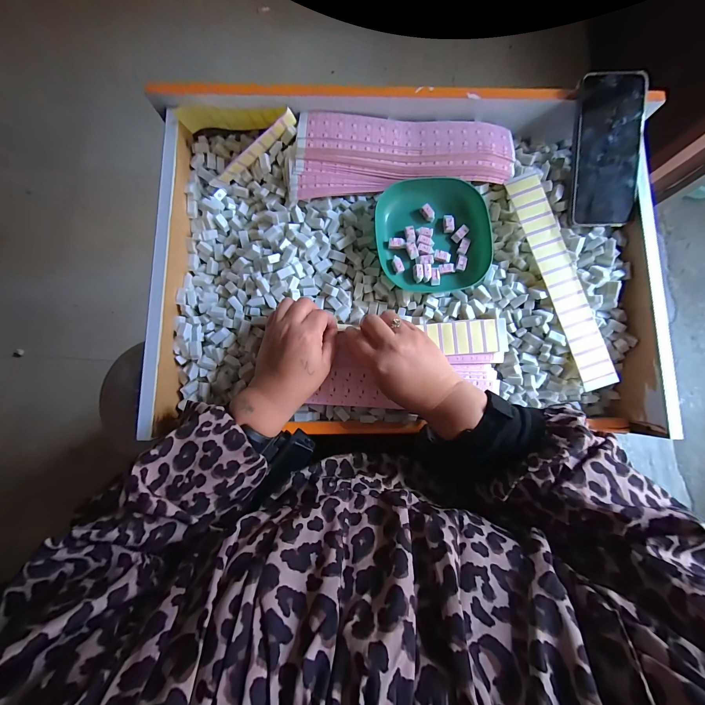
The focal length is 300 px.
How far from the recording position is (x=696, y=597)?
17.2 centimetres

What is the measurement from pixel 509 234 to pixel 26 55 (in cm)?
181.3

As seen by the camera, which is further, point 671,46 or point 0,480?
point 0,480

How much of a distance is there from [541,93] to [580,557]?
18.78 inches

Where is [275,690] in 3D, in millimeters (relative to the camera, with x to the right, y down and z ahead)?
(-37, 161, 143)

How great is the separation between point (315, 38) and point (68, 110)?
1.047m

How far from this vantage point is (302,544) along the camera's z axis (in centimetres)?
20.9

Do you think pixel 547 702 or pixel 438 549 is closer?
pixel 547 702

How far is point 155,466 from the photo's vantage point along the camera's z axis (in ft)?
0.833

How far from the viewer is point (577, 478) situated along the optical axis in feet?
0.802

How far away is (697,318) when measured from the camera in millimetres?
1000

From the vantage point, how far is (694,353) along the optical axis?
0.976m

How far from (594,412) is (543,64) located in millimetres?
1249

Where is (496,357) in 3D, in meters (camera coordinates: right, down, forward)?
(0.175, 0.006, 0.365)

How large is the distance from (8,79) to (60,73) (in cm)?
17.0

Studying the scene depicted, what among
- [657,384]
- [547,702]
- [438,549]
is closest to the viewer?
[547,702]

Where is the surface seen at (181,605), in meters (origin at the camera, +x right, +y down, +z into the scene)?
(-0.104, 0.154, 0.183)

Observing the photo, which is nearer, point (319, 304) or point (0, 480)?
point (319, 304)

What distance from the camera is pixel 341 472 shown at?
0.343 metres

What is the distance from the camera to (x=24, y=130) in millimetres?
1154

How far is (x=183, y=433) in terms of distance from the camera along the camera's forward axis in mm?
259

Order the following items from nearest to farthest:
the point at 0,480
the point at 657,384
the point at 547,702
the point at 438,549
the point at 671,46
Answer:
the point at 547,702 < the point at 438,549 < the point at 657,384 < the point at 671,46 < the point at 0,480

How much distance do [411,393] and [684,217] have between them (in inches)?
54.99
